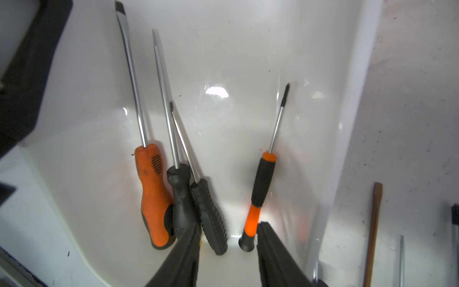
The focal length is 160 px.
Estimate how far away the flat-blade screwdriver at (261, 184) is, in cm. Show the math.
True size ≈ 14.6 cm
Endpoints: (244, 251), (288, 83)
Size in pixels = √((288 − 244)² + (251 − 83)²) = 174 px
Depth = focal length × true size / size in pixels = 160 × 14.6 / 174 = 13.4 cm
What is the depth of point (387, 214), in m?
0.144
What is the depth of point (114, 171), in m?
0.139
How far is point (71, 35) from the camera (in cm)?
9.4
